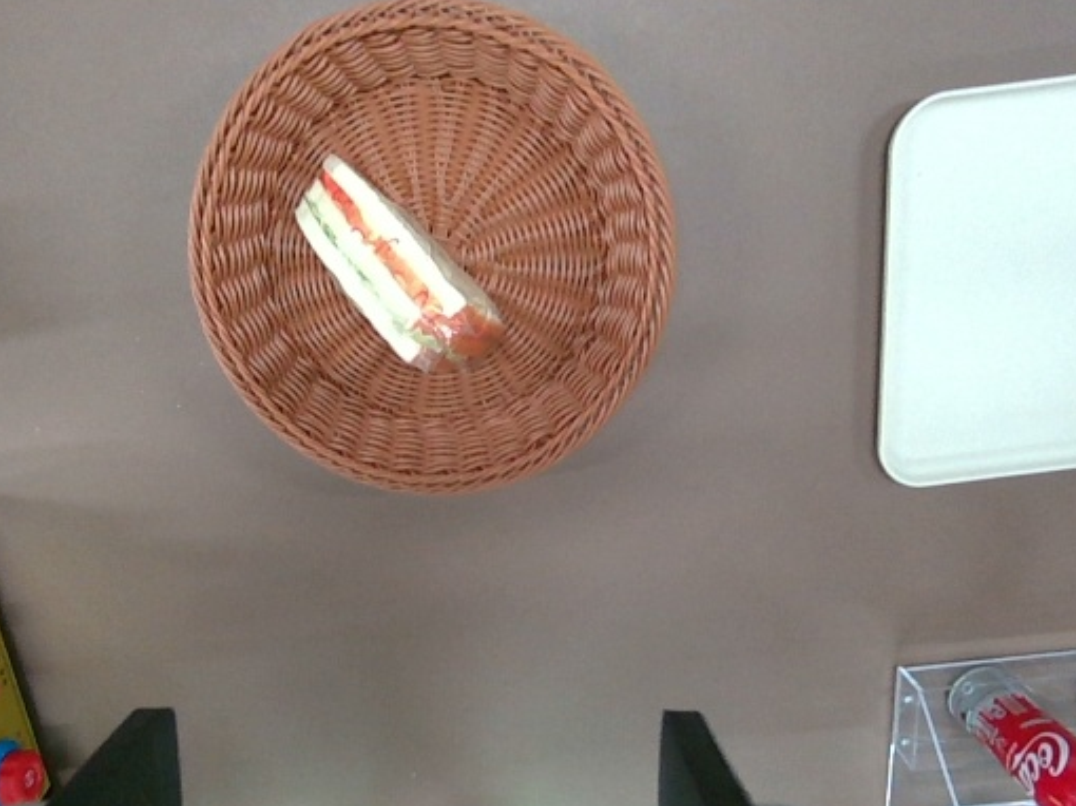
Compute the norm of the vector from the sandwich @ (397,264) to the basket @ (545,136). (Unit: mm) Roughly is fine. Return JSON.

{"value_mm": 142}

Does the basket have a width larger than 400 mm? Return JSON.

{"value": false}

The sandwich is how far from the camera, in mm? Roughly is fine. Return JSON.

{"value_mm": 447}

